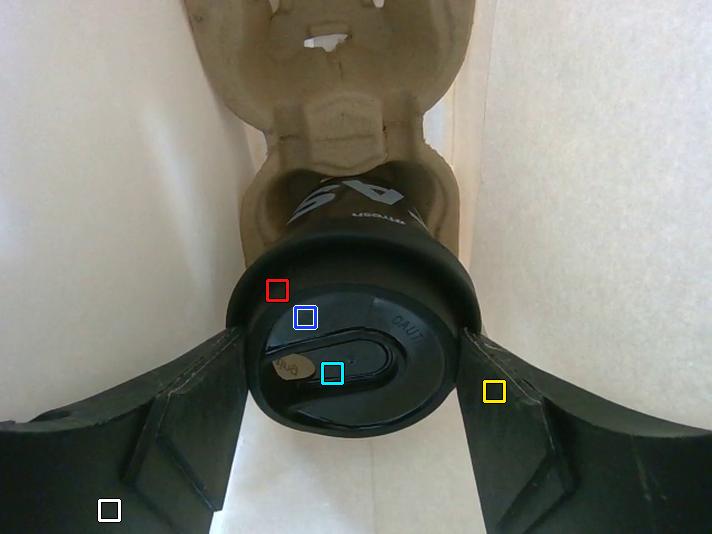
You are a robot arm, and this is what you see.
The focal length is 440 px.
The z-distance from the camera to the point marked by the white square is 7.3 centimetres.
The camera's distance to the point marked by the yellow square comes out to 11.0 centimetres.
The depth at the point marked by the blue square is 13.7 centimetres.
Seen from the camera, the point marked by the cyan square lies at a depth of 15.1 centimetres.
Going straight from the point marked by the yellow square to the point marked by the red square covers 6.9 centimetres.
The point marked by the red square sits 13.7 centimetres from the camera.
